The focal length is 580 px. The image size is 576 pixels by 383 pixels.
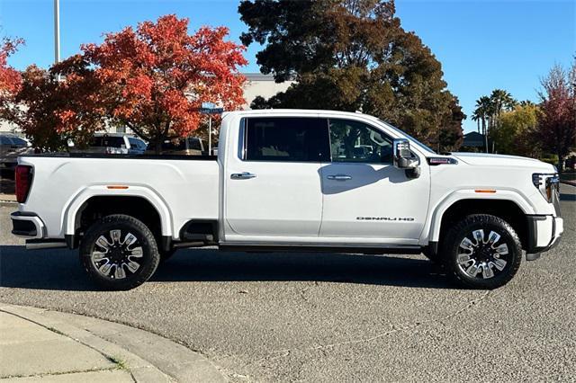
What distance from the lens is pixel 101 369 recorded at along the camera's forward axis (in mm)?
4164

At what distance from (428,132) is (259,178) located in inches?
883

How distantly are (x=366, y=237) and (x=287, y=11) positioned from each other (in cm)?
2390

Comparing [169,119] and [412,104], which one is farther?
[412,104]

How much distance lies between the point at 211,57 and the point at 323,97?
8.46 m

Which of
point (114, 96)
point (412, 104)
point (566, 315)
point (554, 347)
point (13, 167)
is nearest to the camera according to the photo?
point (554, 347)

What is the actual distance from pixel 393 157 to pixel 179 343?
3021 millimetres

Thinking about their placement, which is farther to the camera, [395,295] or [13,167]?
[13,167]

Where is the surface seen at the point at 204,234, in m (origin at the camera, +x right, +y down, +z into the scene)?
(-0.94, 0.48, 6.52)

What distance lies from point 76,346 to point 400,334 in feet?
9.00

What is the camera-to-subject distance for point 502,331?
5207 mm

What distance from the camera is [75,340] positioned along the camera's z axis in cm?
481

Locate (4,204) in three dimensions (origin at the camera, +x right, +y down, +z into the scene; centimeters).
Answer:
(-748, 34, 1527)

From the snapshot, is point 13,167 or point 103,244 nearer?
point 103,244

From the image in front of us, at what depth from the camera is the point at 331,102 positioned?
952 inches

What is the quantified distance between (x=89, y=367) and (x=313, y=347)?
5.82ft

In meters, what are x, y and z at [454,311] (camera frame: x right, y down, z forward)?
(1.67, 1.20, 5.78)

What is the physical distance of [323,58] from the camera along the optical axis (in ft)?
85.7

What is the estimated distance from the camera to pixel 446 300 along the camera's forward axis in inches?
243

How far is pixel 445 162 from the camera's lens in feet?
21.1

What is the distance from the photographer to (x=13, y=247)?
919 centimetres

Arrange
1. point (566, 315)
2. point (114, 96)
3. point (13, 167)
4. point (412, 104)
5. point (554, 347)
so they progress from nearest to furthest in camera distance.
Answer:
point (554, 347) < point (566, 315) < point (114, 96) < point (13, 167) < point (412, 104)

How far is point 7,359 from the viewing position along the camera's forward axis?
4344 mm
